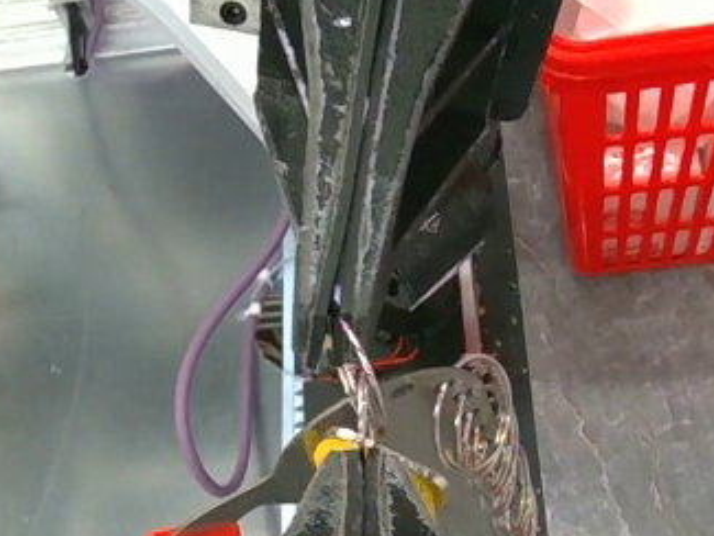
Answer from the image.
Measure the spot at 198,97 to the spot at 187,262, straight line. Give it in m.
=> ~0.148 metres
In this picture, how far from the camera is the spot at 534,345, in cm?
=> ~59.7 centimetres
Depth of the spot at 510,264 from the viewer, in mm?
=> ~633 millimetres
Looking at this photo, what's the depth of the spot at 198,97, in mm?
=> ~745 millimetres
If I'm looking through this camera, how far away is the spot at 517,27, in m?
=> ~0.200 metres
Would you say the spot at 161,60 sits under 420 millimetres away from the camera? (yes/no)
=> no
